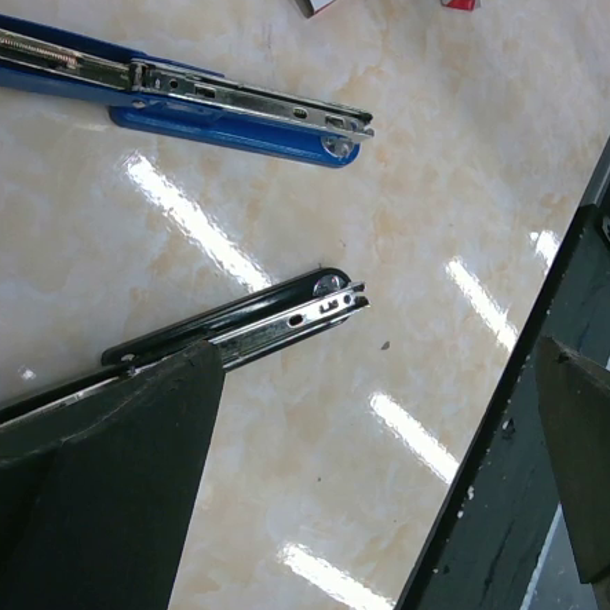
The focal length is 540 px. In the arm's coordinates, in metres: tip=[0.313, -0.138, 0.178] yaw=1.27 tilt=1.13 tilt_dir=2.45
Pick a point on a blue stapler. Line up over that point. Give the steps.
Blue stapler: at (149, 92)
Going straight down, the gripper lands at: (177, 354)
Error right in the image ≈ -0.030 m
Error up in the image ≈ 0.121 m
Image right, in the arm's axes = (cos(yaw), sin(yaw)) = (cos(1.27), sin(1.27)) = (0.296, 0.955)
Image up, in the arm's axes = (-sin(yaw), cos(yaw)) = (-0.955, 0.296)
Move = error right × image right + error up × image up = -0.030 × (0.296, 0.955) + 0.121 × (-0.955, 0.296) = (-0.124, 0.007) m
Goal = tip + move = (0.313, -0.138) + (-0.124, 0.007) = (0.189, -0.131) m
Distance to move = √((-0.124)² + 0.007²) = 0.124 m
Lined up to begin with (within 0.02 m)? 0.124 ≥ 0.02, so no
